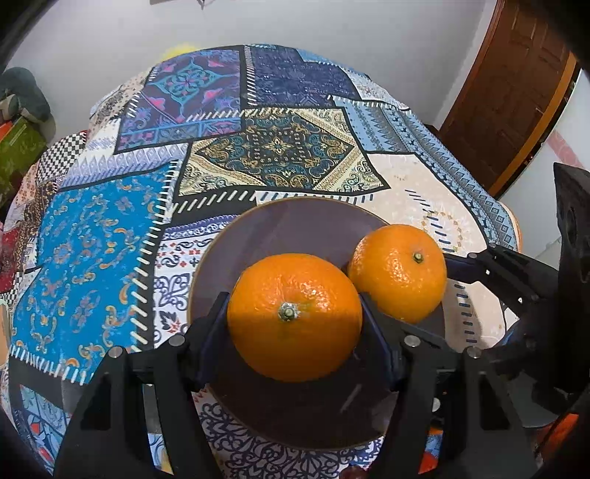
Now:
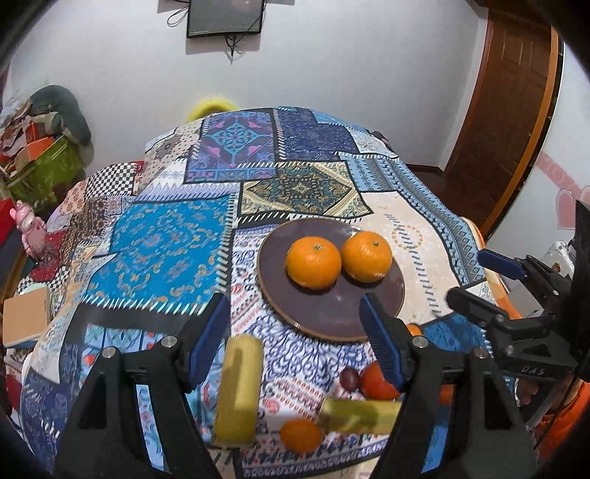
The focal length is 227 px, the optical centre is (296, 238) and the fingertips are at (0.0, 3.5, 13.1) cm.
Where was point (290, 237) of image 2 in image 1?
[253, 245]
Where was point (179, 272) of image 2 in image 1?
[85, 316]
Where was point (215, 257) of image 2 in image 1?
[128, 289]
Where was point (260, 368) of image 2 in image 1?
out of view
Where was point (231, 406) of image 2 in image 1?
out of view
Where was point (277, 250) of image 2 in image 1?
[226, 275]
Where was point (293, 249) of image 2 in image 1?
[245, 283]
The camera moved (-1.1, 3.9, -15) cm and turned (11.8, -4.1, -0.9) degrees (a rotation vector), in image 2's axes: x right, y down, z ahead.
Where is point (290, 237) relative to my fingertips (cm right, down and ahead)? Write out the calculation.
In image 1: (253, 245)
Lens distortion: small
With the camera's turn undone = (253, 245) rotated by (-11.8, 4.1, 0.9) degrees = (268, 292)
Shift in y = 292 − 237 = 55 px
Pixels from centre = 292 − 238 = 54 px
Depth = (focal length × move down − pixels from centre × move ahead) ÷ shift = (227 × 3.9 − 54 × (-15)) ÷ 55 = (885.3 − (-810)) ÷ 55 = 1695.3 ÷ 55 = 30.8 cm
Right of the camera ≈ -0.7 cm
Down from the camera ≈ 0.0 cm
Offset = (right, down, depth) − fingertips = (-0.7, 0.0, 30.8) − (0.0, 3.5, 13.1) = (-0.7, -3.5, 17.7) cm
Between the fingers? no
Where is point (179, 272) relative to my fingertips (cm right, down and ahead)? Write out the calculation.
In image 1: (85, 316)
Lens distortion: too large to triangulate
Depth ≈ 25.6 cm
Right of the camera ≈ -14.7 cm
Down from the camera ≈ 4.3 cm
Offset = (right, down, depth) − fingertips = (-14.7, 4.3, 25.6) − (0.0, 3.5, 13.1) = (-14.7, 0.8, 12.5) cm
Between the fingers? no
